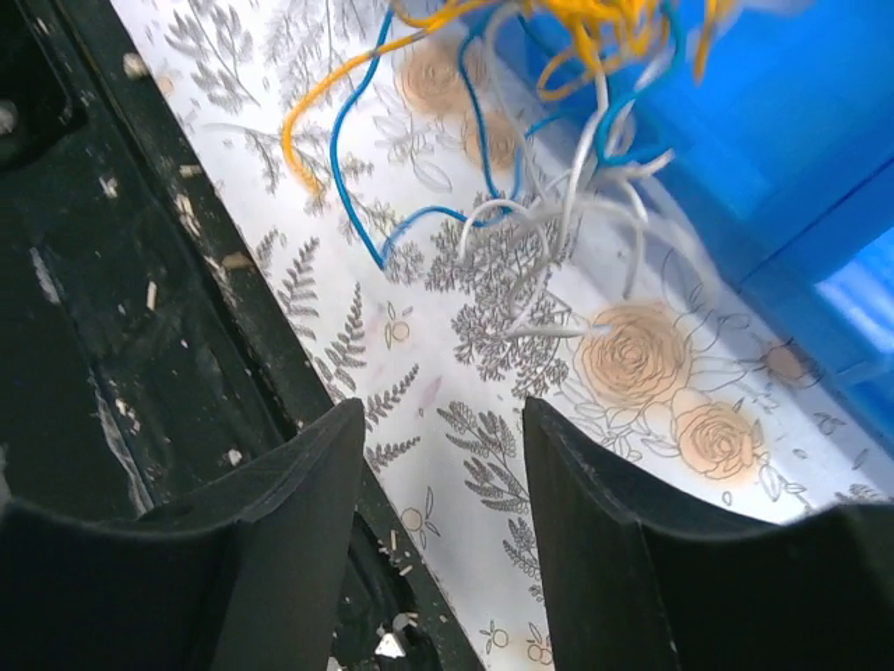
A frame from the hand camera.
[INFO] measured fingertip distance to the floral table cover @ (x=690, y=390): 10.4 cm
